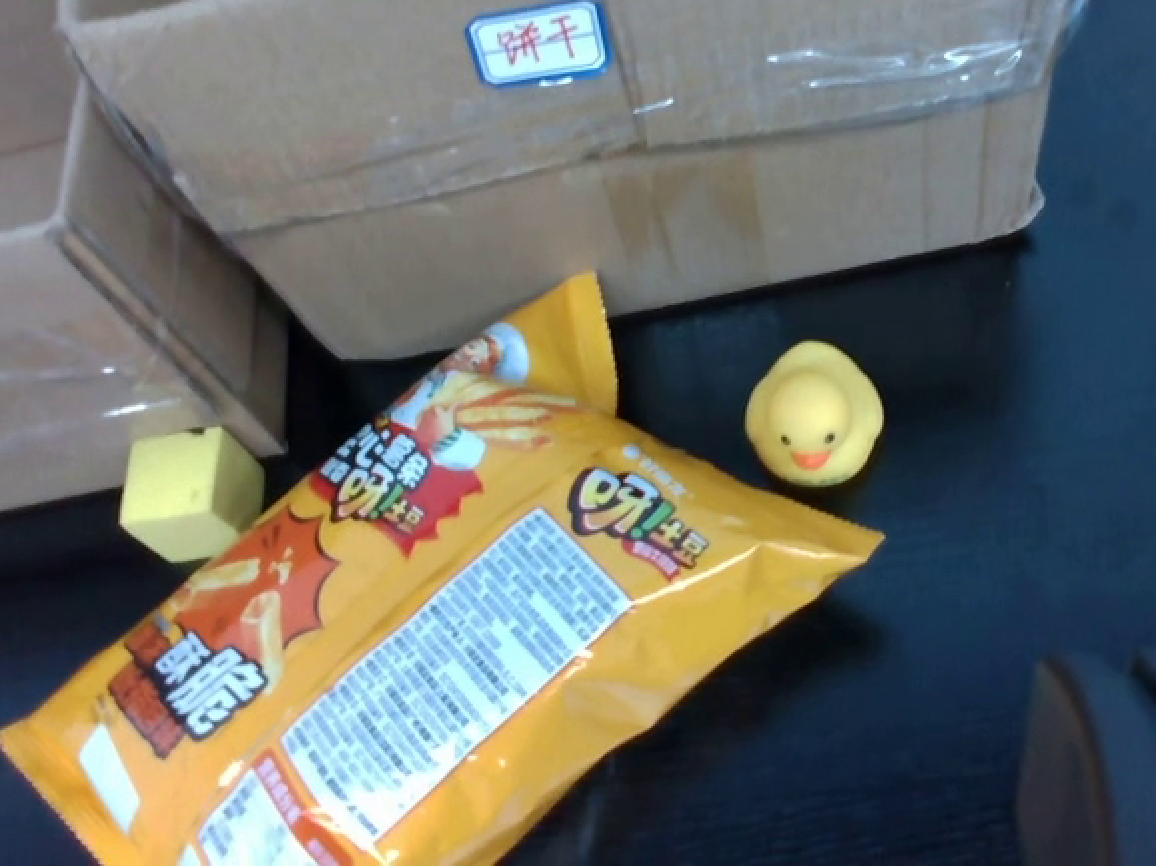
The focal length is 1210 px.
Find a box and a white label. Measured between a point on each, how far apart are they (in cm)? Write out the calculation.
Box: at (322, 68), depth: about 34.6 cm
White label: at (380, 741), depth: about 34.3 cm
Difference in the image plane: about 19.1 cm
Depth difference = 34.6 - 34.3 = 0.3 cm
Total distance = sqrt(difference in the image plane^2 + depth difference^2) = sqrt(19.1^2 + 0.3^2) = 19.1 cm
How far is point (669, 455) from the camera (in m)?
0.388
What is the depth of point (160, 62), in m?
0.341
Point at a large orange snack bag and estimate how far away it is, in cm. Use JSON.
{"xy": [504, 577], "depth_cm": 35.8}
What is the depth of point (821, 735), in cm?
38.5
